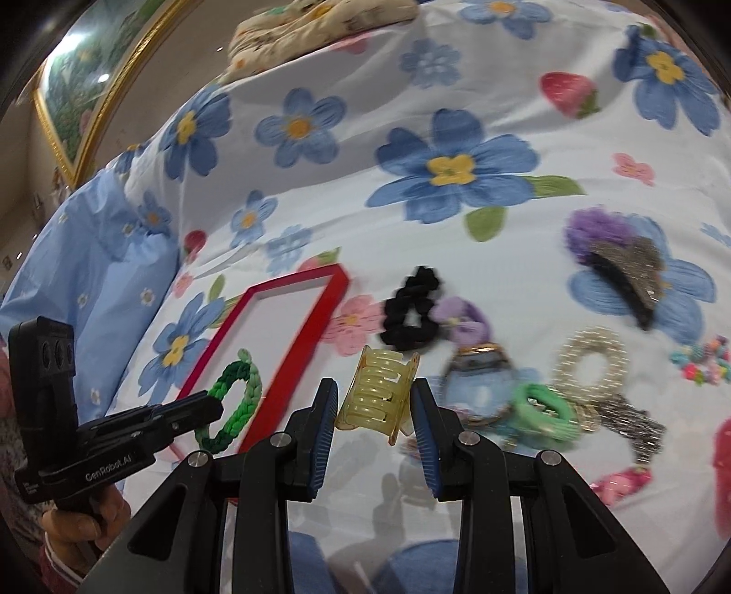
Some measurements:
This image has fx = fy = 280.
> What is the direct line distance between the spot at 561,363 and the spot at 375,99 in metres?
0.494
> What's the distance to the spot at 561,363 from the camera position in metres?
0.165
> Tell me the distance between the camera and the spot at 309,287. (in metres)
0.386
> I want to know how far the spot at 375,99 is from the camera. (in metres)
0.396
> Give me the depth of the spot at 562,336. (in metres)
0.176
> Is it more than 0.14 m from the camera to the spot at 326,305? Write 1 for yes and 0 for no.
1
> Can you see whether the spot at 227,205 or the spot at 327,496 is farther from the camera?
spot at 227,205
